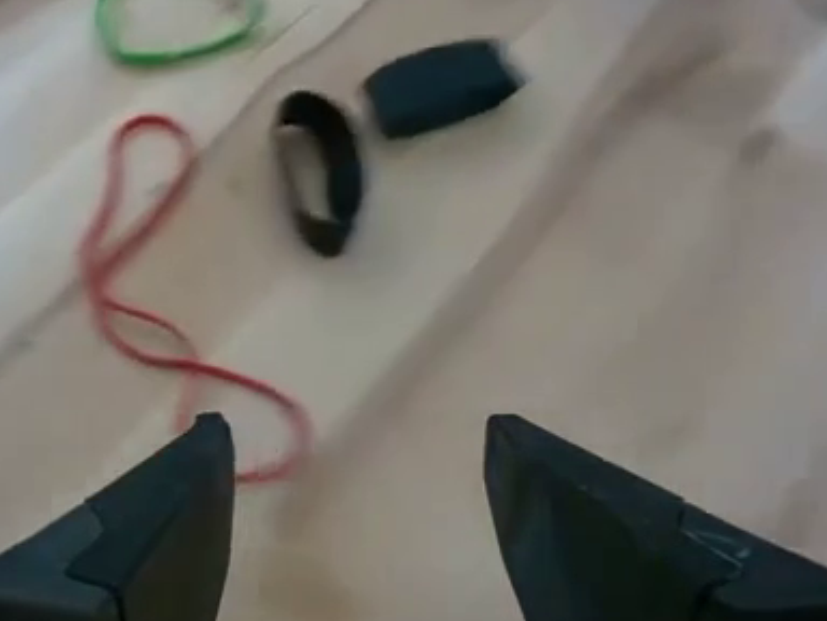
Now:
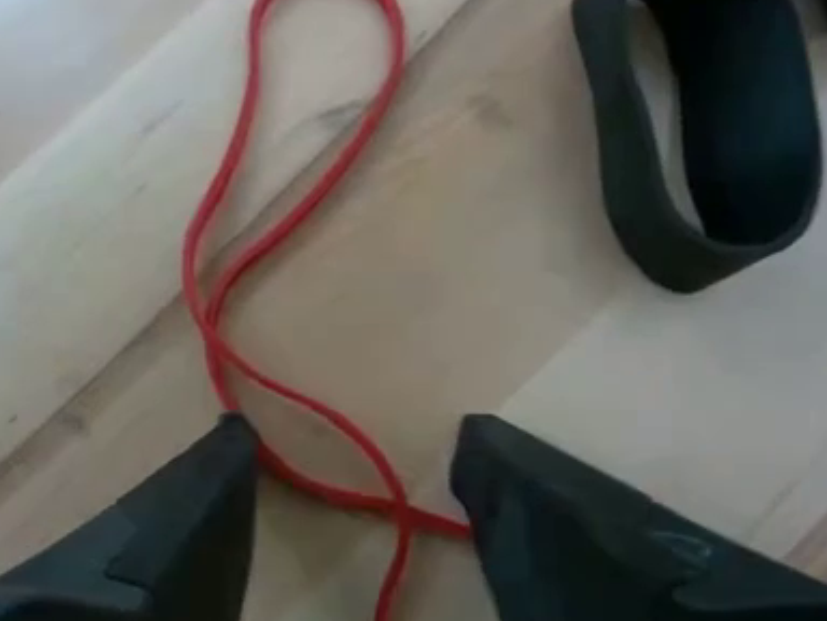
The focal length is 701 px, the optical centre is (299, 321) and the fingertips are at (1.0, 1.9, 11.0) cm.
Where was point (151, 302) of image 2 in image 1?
[62, 282]
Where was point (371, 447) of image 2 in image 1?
[181, 336]
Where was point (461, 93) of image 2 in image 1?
[220, 177]
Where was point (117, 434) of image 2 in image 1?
[49, 348]
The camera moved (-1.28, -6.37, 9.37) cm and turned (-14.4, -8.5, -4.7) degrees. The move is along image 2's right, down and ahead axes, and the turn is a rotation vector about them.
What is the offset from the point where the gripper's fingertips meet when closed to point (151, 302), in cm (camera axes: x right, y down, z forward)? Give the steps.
In image 1: (62, 282)
Lens distortion: small
Corrected for the turn = (62, 282) rotated by (14.4, 8.5, 4.7) degrees = (176, 88)
Parallax in y = 88 - 302 = -214 px
Pixels from centre = 88 - 321 = -233 px
Depth = (focal length × move down - pixels from centre × move ahead) / parallax = (701 × (-6.37) - (-233) × 9.37) / (-214) = (-4465.37 - (-2183.21)) / (-214) = -2282.16 / (-214) = 10.7 cm
Right of the camera = (x - centre x) × depth / focal length = (151 - 299) × 10.7 / 701 = -2.3 cm
Down from the camera = (y - centre y) × depth / focal length = (302 - 321) × 10.7 / 701 = -0.3 cm
From the fingertips = (right, down, depth) - fingertips = (-2.3, -0.3, 10.7) - (1.0, 1.9, 11.0) = (-3.3, -2.2, -0.3) cm
Between the fingers? no
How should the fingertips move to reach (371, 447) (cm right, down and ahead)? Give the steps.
In image 1: (181, 336)
Lens distortion: small
Corrected for the turn = (181, 336) rotated by (14.4, 8.5, 4.7) degrees = (291, 152)
Parallax in y = 152 - 447 = -295 px
Pixels from centre = 152 - 321 = -169 px
Depth = (focal length × move down - pixels from centre × move ahead) / parallax = (701 × (-6.37) - (-169) × 9.37) / (-295) = (-4465.37 - (-1583.53)) / (-295) = -2881.84 / (-295) = 9.8 cm
Right of the camera = (x - centre x) × depth / focal length = (371 - 299) × 9.8 / 701 = 1.0 cm
Down from the camera = (y - centre y) × depth / focal length = (447 - 321) × 9.8 / 701 = 1.8 cm
From the fingertips = (right, down, depth) - fingertips = (1.0, 1.8, 9.8) - (1.0, 1.9, 11.0) = (0.0, -0.1, -1.2) cm
Between the fingers? yes
